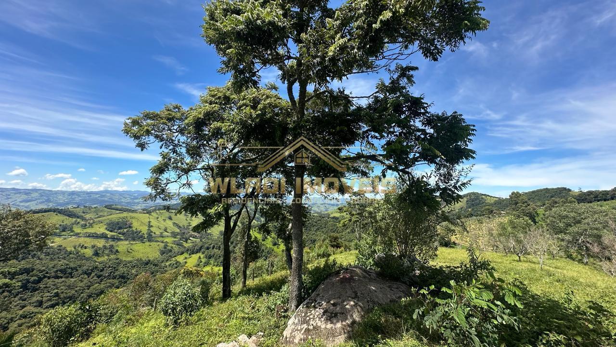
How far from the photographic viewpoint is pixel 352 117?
8.99m

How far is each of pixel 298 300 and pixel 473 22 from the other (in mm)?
11876

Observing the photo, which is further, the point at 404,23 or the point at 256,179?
the point at 256,179

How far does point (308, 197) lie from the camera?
11484 mm

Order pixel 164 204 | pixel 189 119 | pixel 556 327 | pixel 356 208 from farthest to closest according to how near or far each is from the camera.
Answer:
pixel 356 208 → pixel 164 204 → pixel 189 119 → pixel 556 327

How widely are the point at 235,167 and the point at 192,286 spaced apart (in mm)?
7255

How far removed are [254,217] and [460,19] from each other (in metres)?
15.1

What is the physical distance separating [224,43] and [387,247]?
40.9 feet

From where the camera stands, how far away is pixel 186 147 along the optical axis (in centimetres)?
1348

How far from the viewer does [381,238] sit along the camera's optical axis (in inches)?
458

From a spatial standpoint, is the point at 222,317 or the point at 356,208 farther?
the point at 356,208

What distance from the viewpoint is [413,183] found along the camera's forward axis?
26.0 feet

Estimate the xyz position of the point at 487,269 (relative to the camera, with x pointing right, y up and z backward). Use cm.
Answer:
(658, -350, -788)

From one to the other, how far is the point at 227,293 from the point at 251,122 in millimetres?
11820

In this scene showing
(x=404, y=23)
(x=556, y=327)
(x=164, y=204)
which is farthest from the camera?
(x=164, y=204)

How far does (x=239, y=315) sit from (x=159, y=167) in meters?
8.94

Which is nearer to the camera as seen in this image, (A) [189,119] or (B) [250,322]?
(B) [250,322]

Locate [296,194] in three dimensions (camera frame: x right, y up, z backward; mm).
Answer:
(-555, -985, -10125)

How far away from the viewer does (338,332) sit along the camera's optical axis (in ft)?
22.2

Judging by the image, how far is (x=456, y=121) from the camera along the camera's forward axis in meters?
7.55

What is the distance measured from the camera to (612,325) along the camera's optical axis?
5.02 m

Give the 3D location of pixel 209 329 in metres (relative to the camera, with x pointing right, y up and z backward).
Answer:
(-4.08, -6.42, -8.88)

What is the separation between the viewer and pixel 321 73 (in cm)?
789
